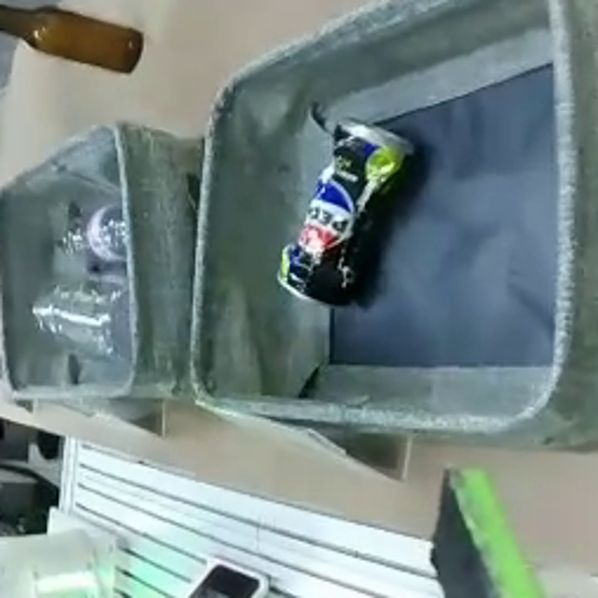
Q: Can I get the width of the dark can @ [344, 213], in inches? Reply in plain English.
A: To grasp the dark can @ [344, 213], the gripper must open about 1.8 inches.
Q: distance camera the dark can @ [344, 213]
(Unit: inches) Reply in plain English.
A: The distance between the lens and the dark can @ [344, 213] is 19.8 inches.
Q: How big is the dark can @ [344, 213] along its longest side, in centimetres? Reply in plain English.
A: Measured along its longest side, the dark can @ [344, 213] is about 11.1 centimetres.
